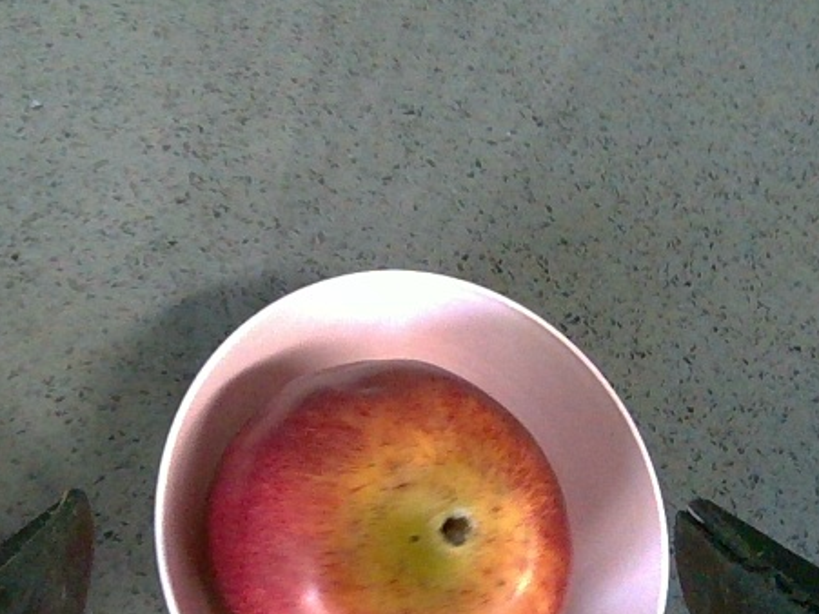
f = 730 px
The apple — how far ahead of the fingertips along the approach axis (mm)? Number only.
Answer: 26
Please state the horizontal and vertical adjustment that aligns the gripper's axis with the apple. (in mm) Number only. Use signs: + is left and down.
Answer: -6, 26
